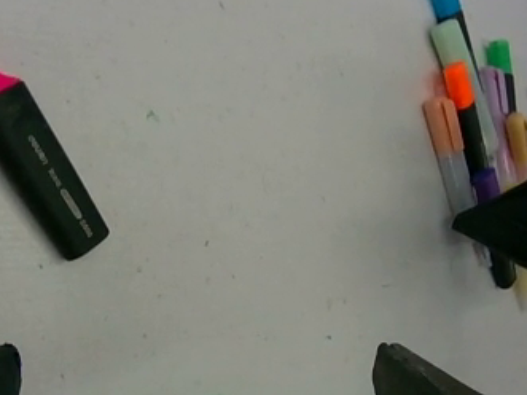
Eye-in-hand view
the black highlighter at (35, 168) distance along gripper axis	0.110 meters
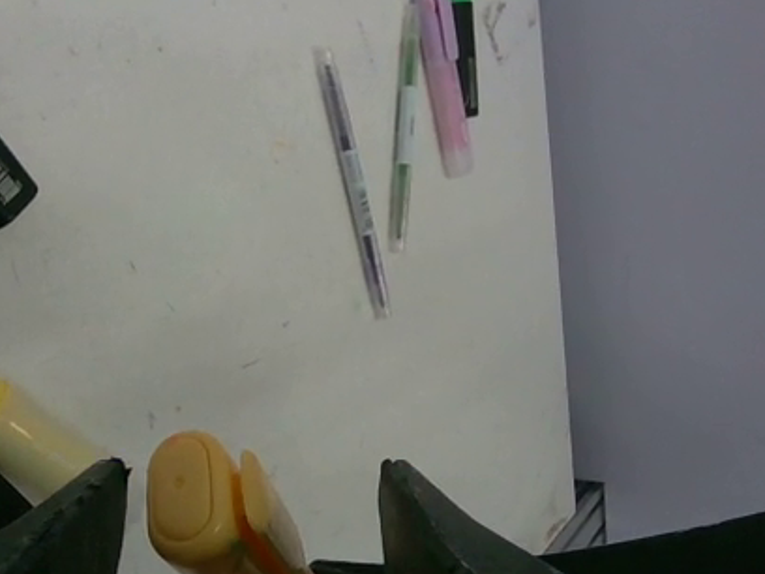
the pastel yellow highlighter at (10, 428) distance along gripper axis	0.066 meters
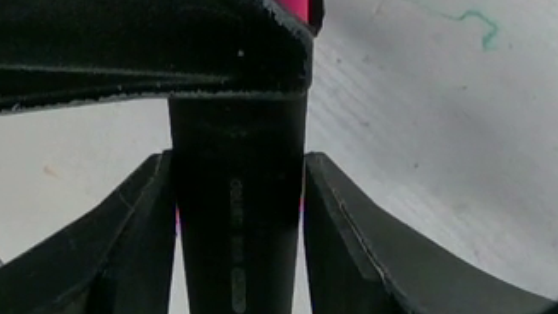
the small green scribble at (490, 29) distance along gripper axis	0.074 meters
